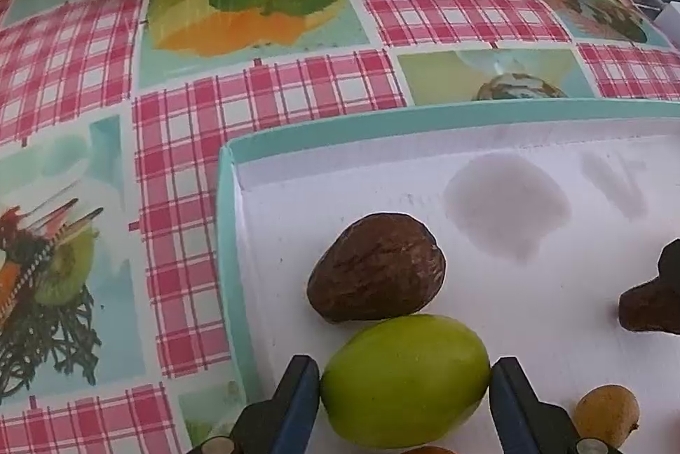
the large green fruit located at <409, 377> width, estimated: 5 cm.
camera-nearest of the dark brown fruit located at <385, 266> and the large green fruit located at <409, 377>: The large green fruit.
